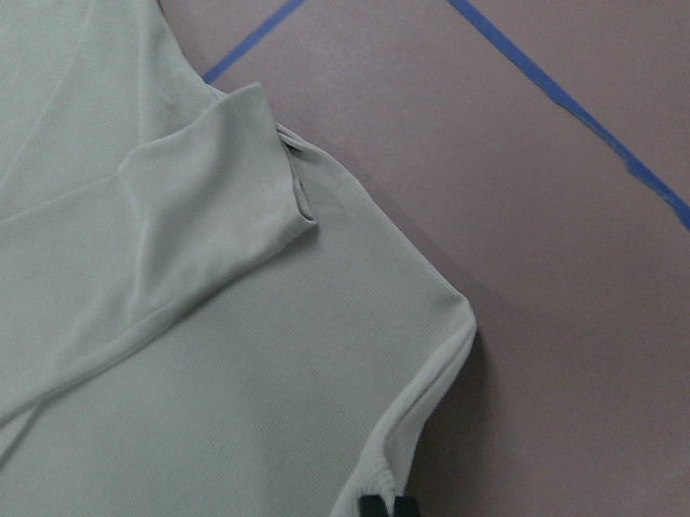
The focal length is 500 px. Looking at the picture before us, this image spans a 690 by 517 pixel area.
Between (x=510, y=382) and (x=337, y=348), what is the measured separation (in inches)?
4.17

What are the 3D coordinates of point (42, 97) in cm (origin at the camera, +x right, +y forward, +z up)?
(-25.7, 42.0, 13.5)

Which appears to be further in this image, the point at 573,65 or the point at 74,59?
the point at 74,59

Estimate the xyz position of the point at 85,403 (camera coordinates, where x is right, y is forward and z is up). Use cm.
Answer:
(-18.5, 35.3, -10.4)

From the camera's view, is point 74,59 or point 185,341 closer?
point 185,341

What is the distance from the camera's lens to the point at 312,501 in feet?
0.994

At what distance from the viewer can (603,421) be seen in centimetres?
27.7

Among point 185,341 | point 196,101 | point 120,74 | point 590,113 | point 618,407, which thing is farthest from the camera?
point 120,74

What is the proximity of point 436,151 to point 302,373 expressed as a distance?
17.1cm

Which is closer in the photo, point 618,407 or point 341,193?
point 618,407

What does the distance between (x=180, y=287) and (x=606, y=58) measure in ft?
1.059

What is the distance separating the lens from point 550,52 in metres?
0.328

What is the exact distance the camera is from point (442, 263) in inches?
12.44

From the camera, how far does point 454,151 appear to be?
0.330 m

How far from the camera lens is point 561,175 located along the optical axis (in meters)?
0.311

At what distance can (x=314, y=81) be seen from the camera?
36.4 centimetres

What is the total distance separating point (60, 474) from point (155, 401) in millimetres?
87

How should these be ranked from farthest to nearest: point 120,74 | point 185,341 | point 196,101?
point 120,74 > point 196,101 > point 185,341

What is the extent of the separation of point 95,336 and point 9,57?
0.899ft

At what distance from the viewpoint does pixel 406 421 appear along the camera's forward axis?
0.240 metres

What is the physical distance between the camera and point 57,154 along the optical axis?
40.3 cm

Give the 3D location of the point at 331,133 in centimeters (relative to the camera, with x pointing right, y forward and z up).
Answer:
(-1.0, 35.3, 8.8)

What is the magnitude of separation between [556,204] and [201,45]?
0.959ft
